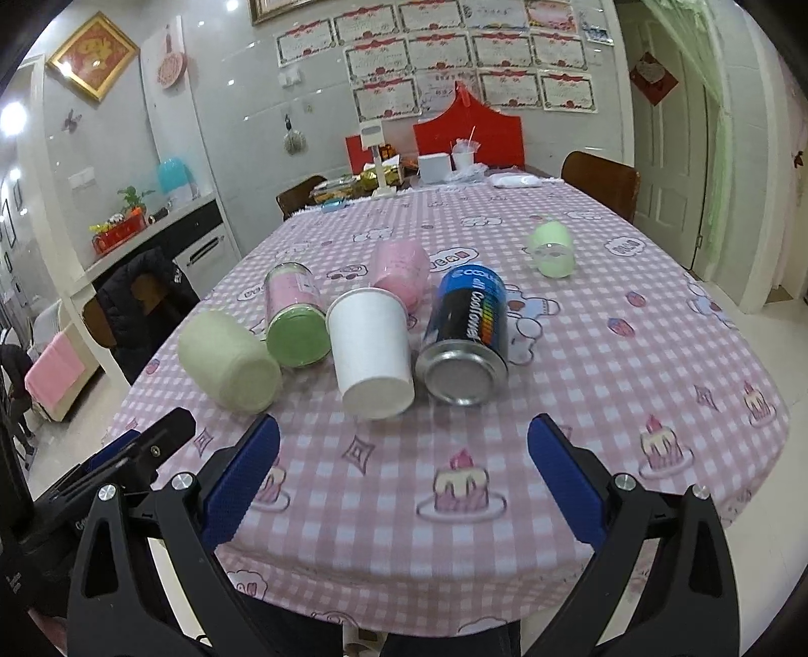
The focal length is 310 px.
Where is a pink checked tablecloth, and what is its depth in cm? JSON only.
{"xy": [581, 364], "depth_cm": 24.0}
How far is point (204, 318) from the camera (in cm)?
26.7
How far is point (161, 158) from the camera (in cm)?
117.1
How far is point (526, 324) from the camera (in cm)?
29.7
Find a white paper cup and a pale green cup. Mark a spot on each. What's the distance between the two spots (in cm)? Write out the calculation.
White paper cup: at (371, 352), depth ≈ 21.9 cm
Pale green cup: at (230, 362), depth ≈ 22.4 cm
Difference in the image plane ≈ 11.8 cm
Depth difference = 22.4 - 21.9 = 0.5 cm
Straight-line distance = sqrt(difference in the image plane^2 + depth difference^2) = sqrt(11.8^2 + 0.5^2) = 11.8 cm
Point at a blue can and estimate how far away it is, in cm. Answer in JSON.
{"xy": [467, 341], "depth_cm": 19.6}
